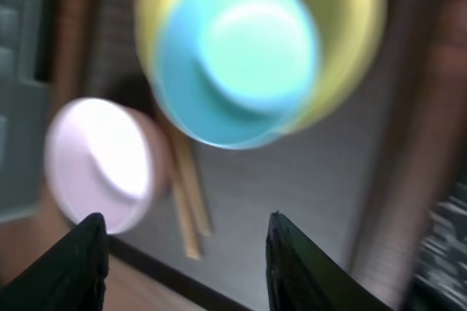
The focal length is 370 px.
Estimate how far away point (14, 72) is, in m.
0.39
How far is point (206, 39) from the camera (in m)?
0.30
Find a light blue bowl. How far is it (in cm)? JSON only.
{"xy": [237, 53], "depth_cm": 29.5}
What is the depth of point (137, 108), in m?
0.36
